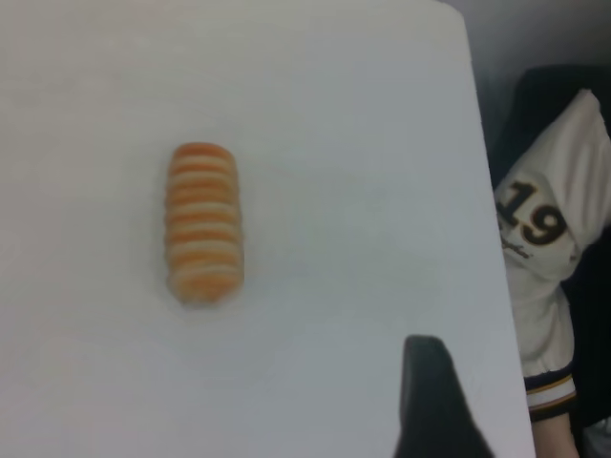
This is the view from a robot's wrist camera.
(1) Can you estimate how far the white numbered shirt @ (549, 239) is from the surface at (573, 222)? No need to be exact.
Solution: About 32 mm, straight-line.
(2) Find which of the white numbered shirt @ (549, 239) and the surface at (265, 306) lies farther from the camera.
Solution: The white numbered shirt @ (549, 239) is further away.
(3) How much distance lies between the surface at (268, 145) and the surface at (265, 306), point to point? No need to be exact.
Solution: approx 167 mm
